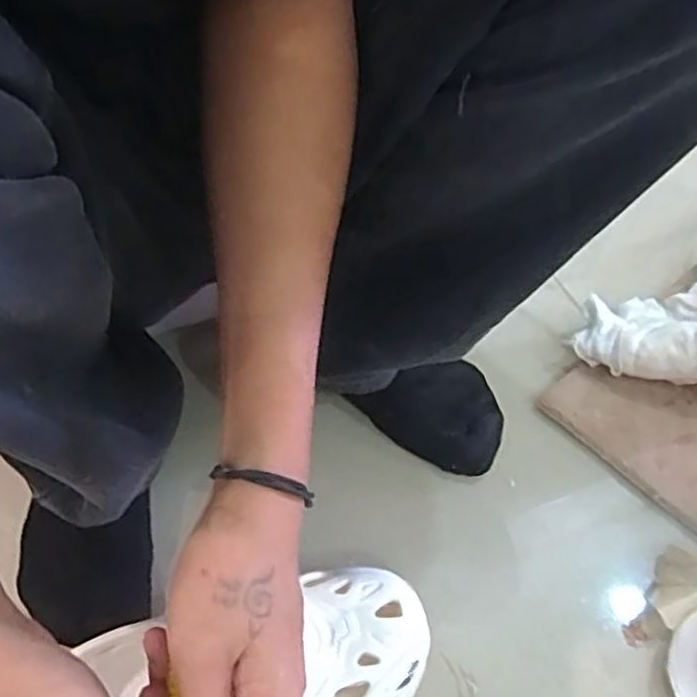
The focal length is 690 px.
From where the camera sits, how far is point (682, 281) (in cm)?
60.7

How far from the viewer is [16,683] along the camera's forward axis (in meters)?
0.219

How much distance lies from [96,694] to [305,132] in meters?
0.231

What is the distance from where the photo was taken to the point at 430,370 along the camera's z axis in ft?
1.744

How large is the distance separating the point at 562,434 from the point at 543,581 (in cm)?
11.9

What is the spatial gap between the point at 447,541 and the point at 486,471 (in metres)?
0.061

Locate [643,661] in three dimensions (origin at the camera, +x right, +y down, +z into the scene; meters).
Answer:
(0.189, 0.203, 0.420)

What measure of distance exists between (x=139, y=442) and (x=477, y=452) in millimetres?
256

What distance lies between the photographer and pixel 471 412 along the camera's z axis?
0.524 m

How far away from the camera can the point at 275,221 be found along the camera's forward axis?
29.4 centimetres

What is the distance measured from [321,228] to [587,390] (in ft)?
1.062

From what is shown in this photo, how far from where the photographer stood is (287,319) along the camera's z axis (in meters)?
0.282

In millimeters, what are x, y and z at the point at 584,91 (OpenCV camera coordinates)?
(87, -92, 276)

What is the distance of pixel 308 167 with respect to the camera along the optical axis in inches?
11.83

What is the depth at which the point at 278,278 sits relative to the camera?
28.7 centimetres

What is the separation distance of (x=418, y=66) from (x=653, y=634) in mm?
363

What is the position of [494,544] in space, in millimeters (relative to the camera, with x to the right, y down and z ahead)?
(103, 142, 477)

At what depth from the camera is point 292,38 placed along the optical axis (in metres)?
0.305
